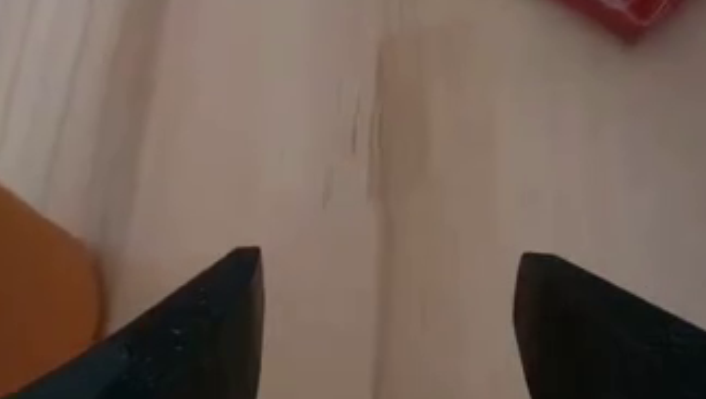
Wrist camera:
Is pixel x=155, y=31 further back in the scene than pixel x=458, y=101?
yes

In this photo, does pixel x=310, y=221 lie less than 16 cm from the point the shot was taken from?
no

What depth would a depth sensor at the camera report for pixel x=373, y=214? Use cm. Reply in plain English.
Measured from the camera, pixel x=373, y=214 is 26.0 cm away.

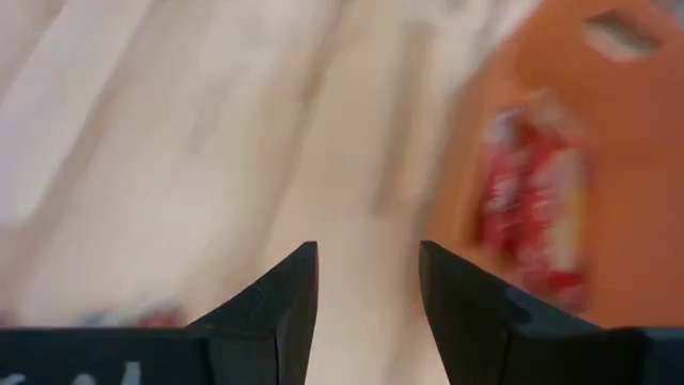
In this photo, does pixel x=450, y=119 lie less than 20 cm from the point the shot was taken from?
no

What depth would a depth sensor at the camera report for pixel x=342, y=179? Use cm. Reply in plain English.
Measured from the camera, pixel x=342, y=179 is 27.2 cm away.

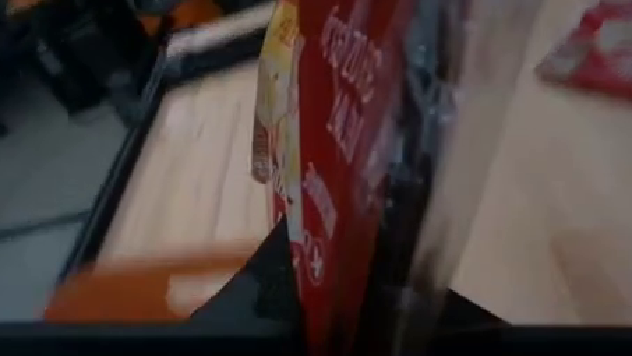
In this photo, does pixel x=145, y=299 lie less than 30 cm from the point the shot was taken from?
yes

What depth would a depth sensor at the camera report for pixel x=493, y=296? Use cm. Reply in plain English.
Measured from the camera, pixel x=493, y=296 is 28.4 cm away.

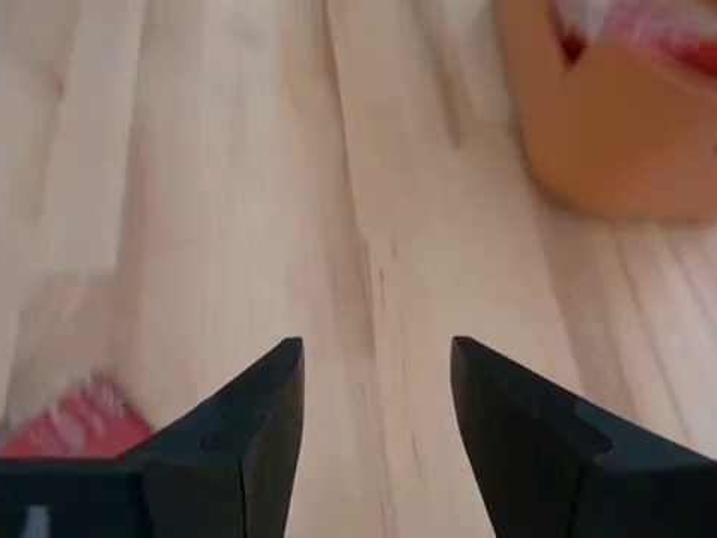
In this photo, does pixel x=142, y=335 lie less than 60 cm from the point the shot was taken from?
yes

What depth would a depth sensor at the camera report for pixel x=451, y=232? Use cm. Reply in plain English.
Measured from the camera, pixel x=451, y=232 is 29.9 cm away.

